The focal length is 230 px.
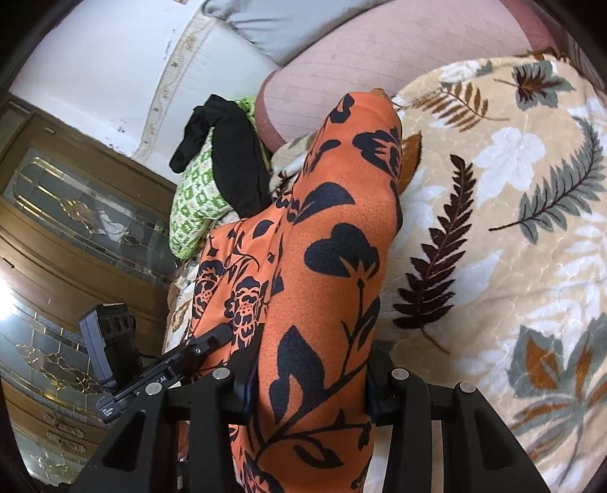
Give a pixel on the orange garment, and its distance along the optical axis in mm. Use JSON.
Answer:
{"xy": [334, 235], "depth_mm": 80}

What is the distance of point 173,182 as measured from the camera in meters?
1.150

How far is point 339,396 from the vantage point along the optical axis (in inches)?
2.78

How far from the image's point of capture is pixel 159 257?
1111 mm

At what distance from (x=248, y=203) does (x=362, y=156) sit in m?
0.467

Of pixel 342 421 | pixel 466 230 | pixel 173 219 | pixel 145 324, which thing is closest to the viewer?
pixel 342 421

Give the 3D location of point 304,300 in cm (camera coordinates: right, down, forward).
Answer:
(-0.1, 1.1, 7.7)

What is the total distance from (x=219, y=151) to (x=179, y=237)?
0.333m

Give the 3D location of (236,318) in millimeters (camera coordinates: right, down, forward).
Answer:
(-60, 44, 190)

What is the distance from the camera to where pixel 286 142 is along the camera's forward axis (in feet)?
1.692

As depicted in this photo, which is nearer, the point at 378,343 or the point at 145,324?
the point at 378,343

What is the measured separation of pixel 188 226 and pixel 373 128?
69.0 cm

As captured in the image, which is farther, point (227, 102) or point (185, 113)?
point (185, 113)

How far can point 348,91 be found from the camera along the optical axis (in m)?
0.359

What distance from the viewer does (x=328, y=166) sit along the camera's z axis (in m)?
0.095

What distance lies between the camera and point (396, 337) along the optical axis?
211 mm

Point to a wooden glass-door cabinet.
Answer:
(76, 227)

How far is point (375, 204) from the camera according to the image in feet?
0.275

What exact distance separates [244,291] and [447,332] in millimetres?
182
